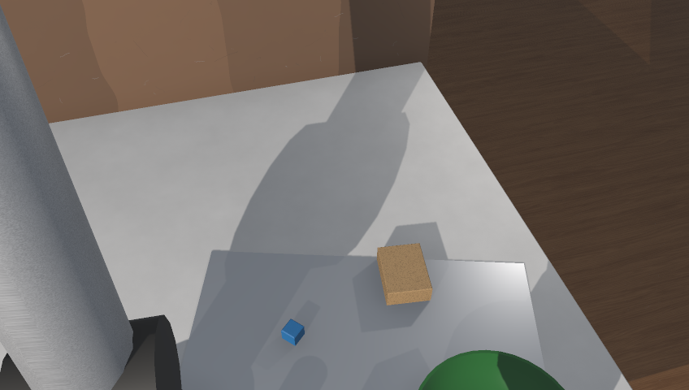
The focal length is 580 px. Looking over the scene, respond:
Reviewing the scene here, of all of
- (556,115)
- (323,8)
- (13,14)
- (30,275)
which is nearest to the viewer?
(30,275)

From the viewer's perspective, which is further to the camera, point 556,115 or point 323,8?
point 556,115

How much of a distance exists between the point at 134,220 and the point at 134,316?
13.9cm

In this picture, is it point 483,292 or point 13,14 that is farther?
point 13,14

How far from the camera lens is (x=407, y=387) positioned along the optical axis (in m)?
0.566

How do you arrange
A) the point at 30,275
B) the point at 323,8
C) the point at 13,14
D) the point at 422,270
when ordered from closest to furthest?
the point at 30,275 → the point at 422,270 → the point at 13,14 → the point at 323,8

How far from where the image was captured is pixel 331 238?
695 millimetres

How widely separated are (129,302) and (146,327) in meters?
0.256

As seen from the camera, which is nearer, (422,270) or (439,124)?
(422,270)

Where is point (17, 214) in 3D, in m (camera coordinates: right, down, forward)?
(-0.155, 0.009, 0.274)

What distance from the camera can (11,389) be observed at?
0.365 m

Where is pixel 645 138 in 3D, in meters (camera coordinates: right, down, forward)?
(0.917, -0.172, 1.762)

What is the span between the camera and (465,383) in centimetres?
55.4

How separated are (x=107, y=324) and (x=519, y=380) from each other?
38.1 centimetres

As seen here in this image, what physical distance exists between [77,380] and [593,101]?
1864mm

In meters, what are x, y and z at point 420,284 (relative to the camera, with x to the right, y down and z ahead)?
(0.082, 0.096, 0.621)

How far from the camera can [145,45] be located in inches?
31.30

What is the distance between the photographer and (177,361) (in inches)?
17.86

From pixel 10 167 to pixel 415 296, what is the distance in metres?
0.443

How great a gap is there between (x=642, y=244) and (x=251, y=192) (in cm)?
115.7

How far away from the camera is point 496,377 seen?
1.819 ft

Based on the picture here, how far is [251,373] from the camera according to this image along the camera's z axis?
576 mm

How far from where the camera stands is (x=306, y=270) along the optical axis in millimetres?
661
